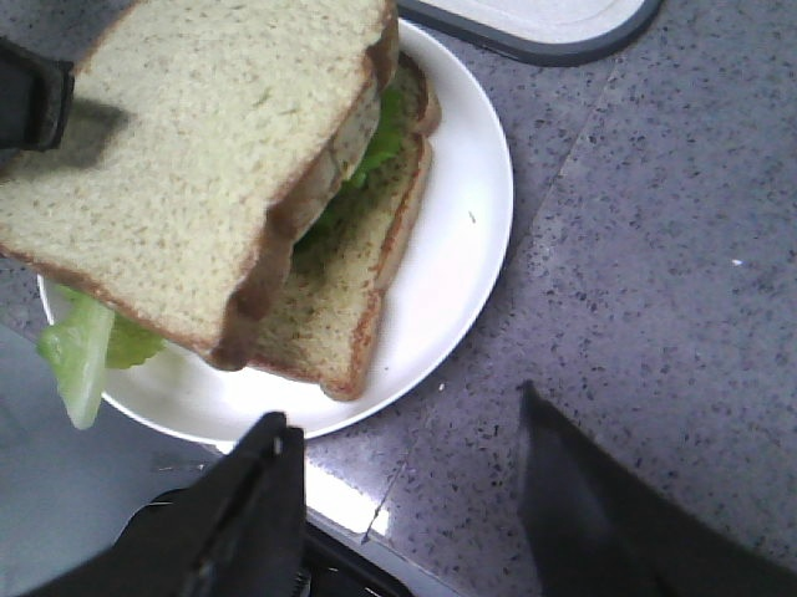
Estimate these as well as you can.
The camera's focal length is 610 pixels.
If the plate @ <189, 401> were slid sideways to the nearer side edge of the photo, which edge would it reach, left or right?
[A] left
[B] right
[A]
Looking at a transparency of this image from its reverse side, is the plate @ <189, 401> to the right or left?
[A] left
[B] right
[B]
